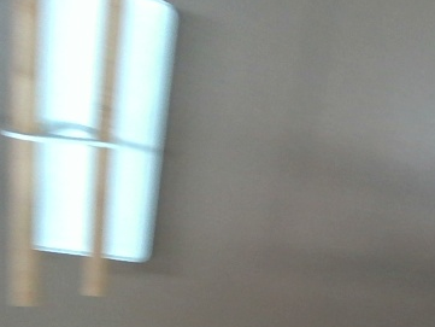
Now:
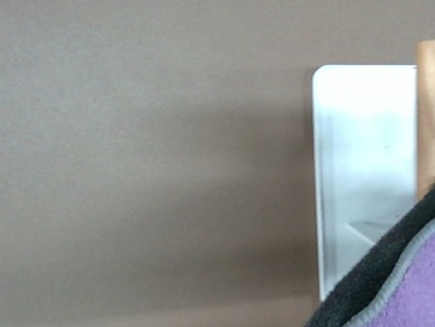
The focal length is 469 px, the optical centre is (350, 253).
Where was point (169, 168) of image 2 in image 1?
out of view
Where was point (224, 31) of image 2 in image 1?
out of view
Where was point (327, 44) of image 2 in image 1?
out of view
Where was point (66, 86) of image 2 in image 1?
out of view
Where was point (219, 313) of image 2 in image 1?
out of view
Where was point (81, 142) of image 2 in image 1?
out of view
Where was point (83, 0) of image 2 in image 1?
out of view
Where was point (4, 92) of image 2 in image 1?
out of view
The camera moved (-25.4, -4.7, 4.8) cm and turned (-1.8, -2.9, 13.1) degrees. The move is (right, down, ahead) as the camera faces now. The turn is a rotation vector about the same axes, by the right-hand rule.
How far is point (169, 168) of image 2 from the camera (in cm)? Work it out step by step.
In image 1: out of view, so can't triangulate
Depth ≈ 33.0 cm
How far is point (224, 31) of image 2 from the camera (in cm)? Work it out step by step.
In image 1: out of view, so can't triangulate
Depth ≈ 31.7 cm
